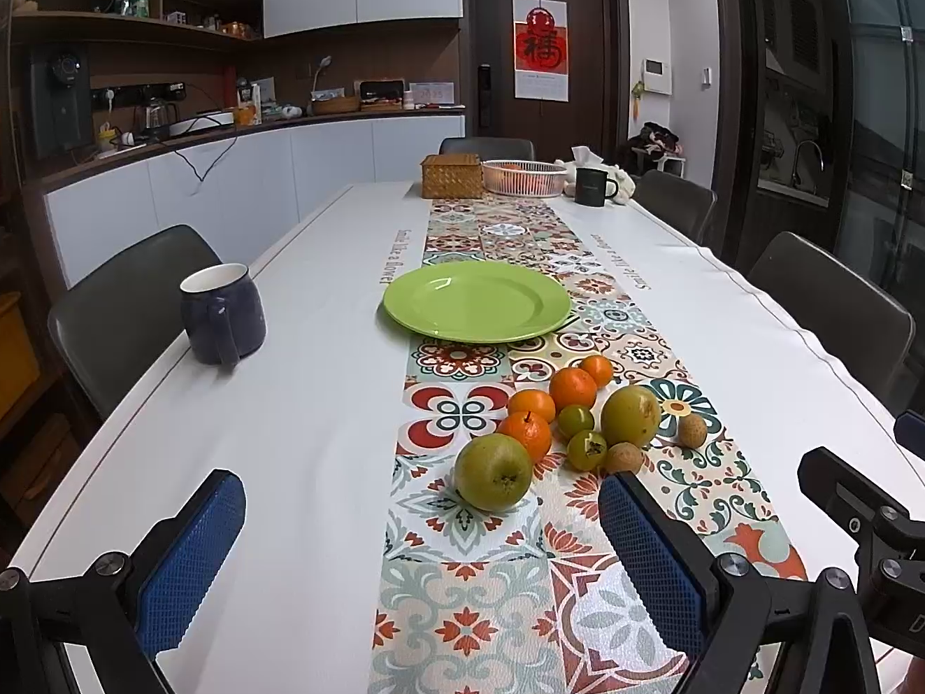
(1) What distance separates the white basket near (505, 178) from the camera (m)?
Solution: 1.082 m or so.
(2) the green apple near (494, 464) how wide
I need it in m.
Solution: The green apple near (494, 464): about 0.048 m.
